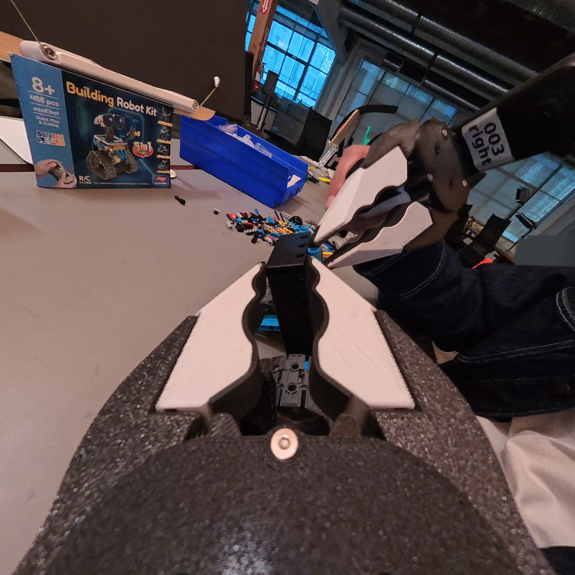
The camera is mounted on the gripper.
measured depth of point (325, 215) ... 6.4 in
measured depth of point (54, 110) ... 10.8 in
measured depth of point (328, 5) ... 173.9 in
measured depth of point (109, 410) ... 2.4 in
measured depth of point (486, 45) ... 143.7 in
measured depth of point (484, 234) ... 127.3 in
